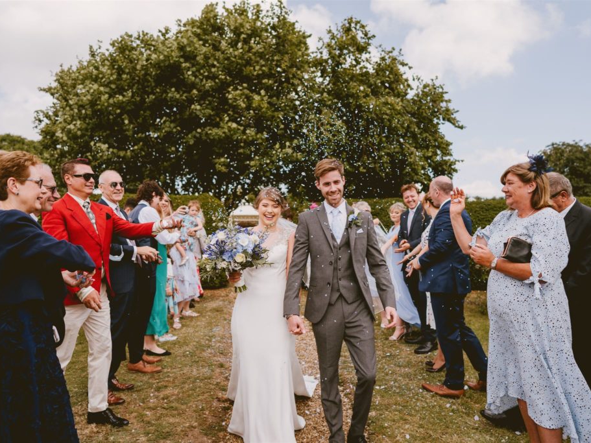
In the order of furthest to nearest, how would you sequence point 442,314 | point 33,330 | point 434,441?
point 442,314 > point 434,441 > point 33,330

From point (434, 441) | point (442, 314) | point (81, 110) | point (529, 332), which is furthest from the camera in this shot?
point (81, 110)

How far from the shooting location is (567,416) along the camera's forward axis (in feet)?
10.2

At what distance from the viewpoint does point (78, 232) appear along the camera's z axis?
4.20 metres

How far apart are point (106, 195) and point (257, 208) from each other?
7.04ft

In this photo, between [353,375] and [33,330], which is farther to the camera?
[353,375]

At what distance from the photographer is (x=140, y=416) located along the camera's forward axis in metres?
4.63

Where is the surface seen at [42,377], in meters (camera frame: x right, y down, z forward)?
(-1.65, 1.02, 2.55)

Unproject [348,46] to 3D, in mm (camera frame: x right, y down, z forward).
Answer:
(2637, -8794, 19595)

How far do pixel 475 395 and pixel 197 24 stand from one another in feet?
59.9

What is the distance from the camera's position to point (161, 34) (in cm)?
1863

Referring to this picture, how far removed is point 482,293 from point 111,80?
16799 mm

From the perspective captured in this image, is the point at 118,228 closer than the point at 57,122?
Yes

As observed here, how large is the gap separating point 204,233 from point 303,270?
23.3 ft

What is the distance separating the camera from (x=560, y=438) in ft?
10.5

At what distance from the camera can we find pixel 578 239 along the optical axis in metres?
3.68

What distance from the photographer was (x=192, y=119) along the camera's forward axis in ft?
59.9

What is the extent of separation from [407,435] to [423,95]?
20425 mm

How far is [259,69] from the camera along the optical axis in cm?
1728

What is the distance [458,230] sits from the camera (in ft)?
12.6

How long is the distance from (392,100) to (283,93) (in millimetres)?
5233

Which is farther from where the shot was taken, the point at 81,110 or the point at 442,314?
the point at 81,110

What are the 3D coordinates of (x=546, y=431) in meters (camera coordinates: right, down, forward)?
(2.05, 1.72, 3.20)
